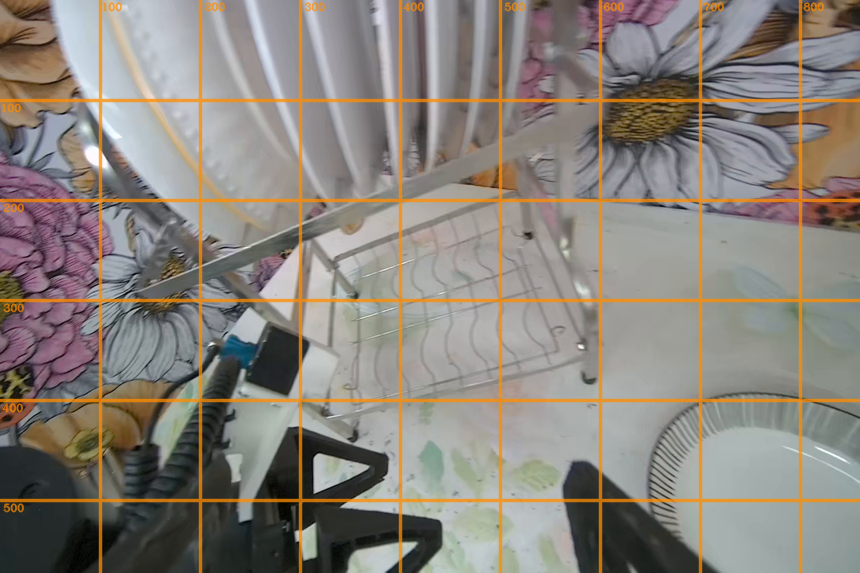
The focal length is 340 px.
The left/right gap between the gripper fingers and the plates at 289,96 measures 5.8 centimetres left.
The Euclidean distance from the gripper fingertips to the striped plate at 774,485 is 41.1 centimetres.
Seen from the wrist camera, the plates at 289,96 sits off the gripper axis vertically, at 8.9 centimetres up.
